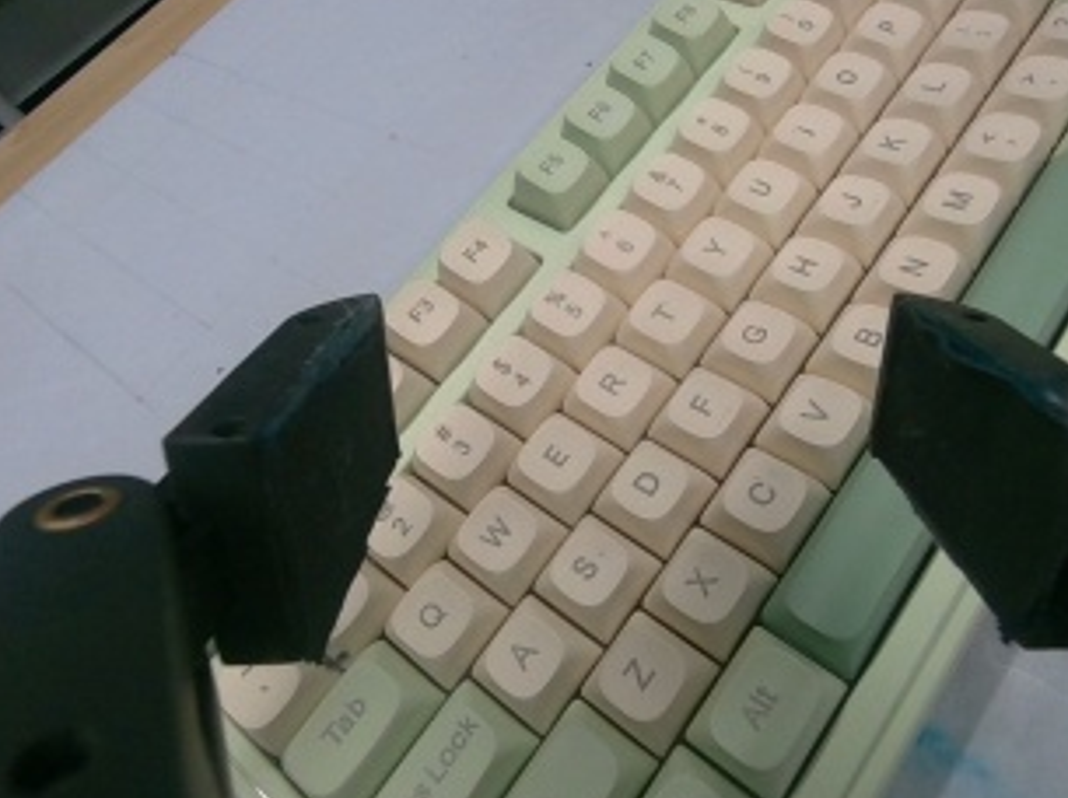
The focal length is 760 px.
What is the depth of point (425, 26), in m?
0.295
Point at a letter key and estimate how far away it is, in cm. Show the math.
Pixel: (625, 484)
Edge pixels: (629, 535), (679, 459)
Span in the image = √((679 - 629)² + (535 - 459)²) = 91 px
Physical span ≈ 1.7 cm
Depth = focal length × physical span / span in the image = 760 × 1.7 / 91 = 14.2 cm
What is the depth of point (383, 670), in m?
0.137
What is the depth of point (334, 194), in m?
0.259
